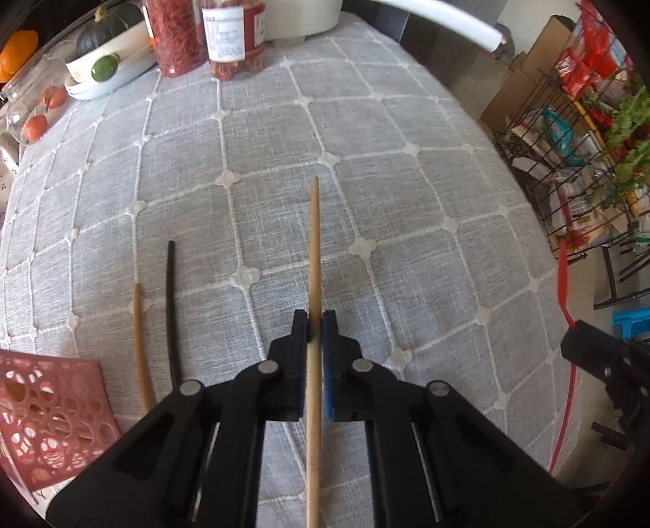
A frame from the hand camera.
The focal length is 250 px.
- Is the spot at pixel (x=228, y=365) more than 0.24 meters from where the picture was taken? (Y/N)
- N
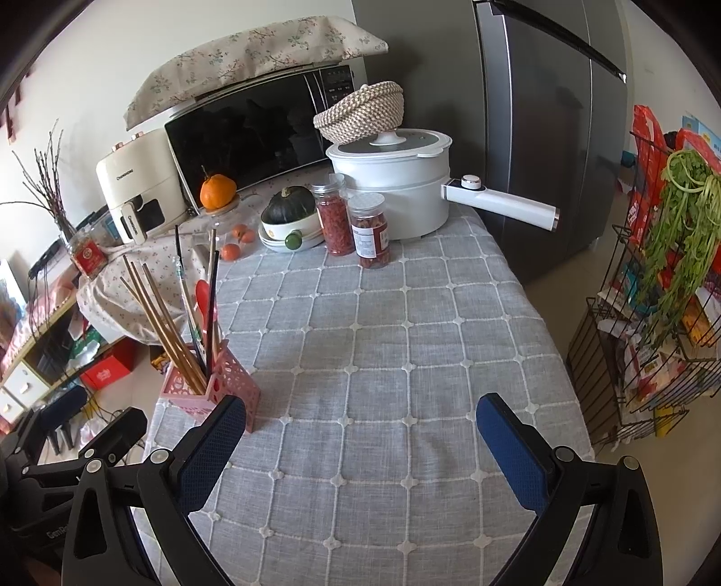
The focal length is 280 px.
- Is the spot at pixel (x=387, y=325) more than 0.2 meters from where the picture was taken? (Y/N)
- Y
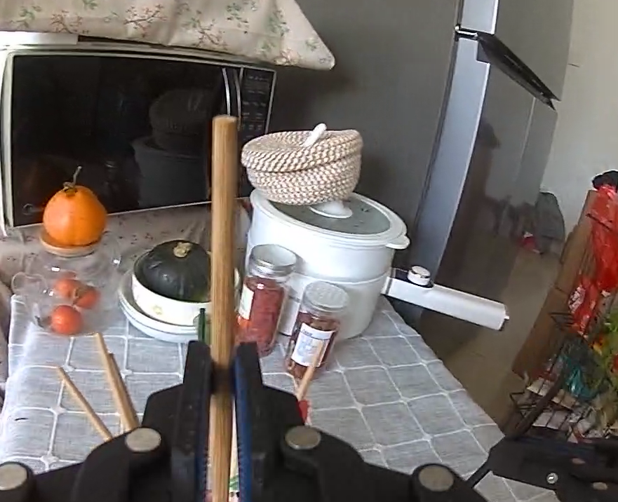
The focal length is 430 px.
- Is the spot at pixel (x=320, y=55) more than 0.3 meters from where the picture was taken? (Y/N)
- Y
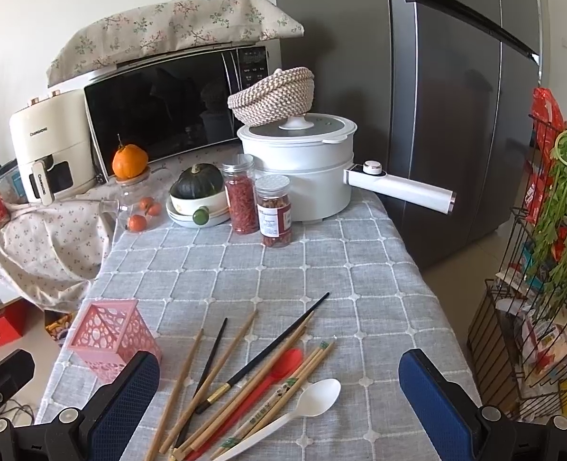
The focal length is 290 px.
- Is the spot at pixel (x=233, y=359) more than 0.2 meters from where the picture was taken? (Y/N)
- Y
